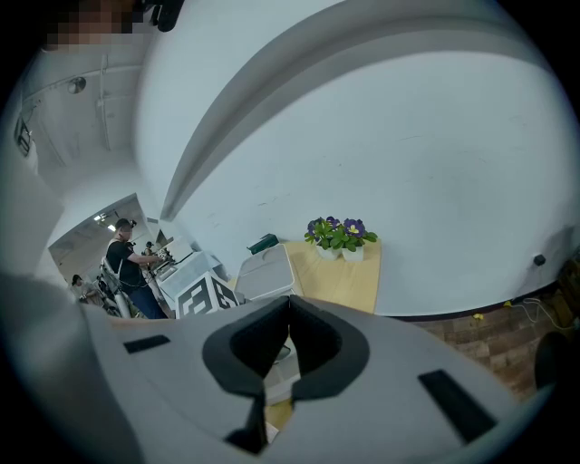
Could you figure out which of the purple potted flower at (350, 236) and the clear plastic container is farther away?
The clear plastic container lies farther out.
